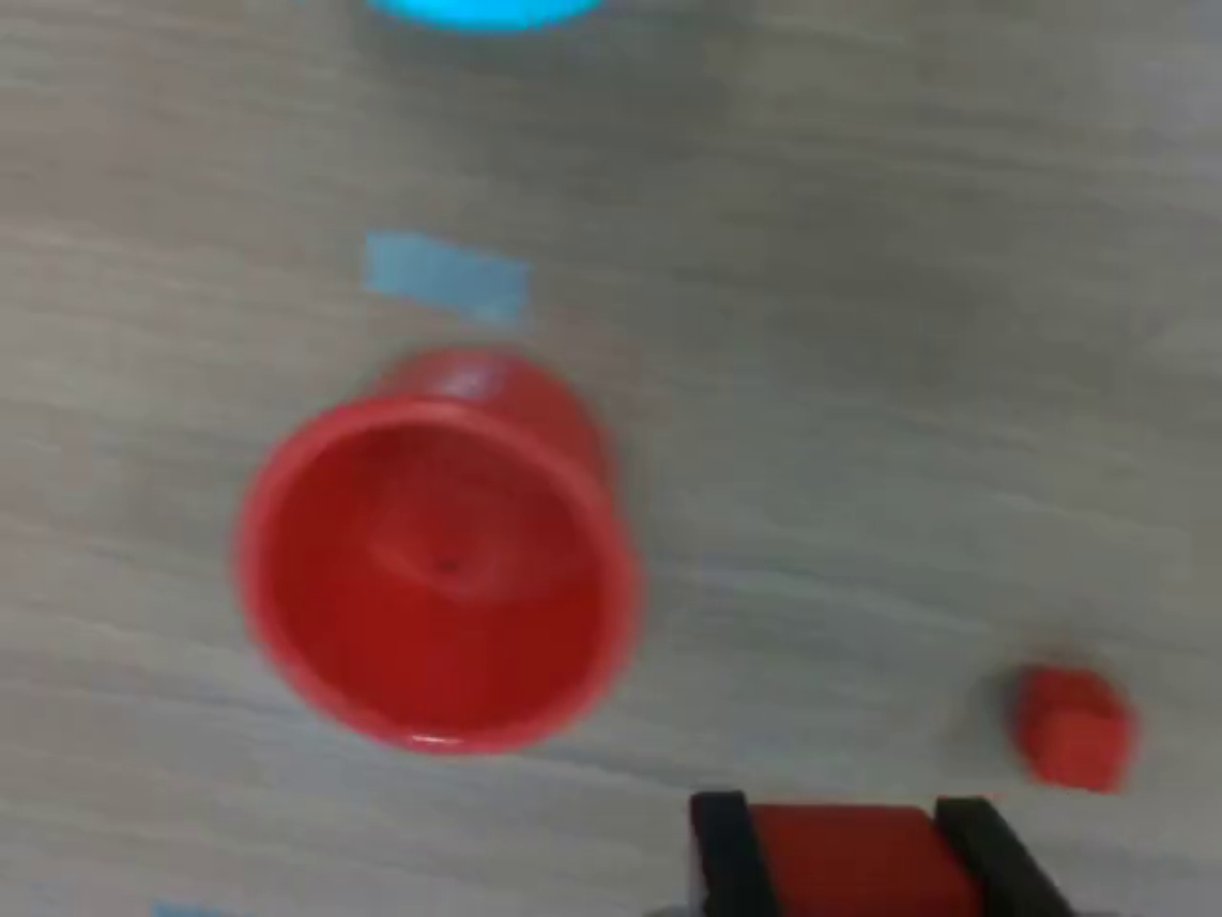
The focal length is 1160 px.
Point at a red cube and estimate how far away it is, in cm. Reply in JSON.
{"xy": [1075, 725], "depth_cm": 33.6}
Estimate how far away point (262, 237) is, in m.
0.32
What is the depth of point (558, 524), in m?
0.34
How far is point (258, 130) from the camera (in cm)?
31.2
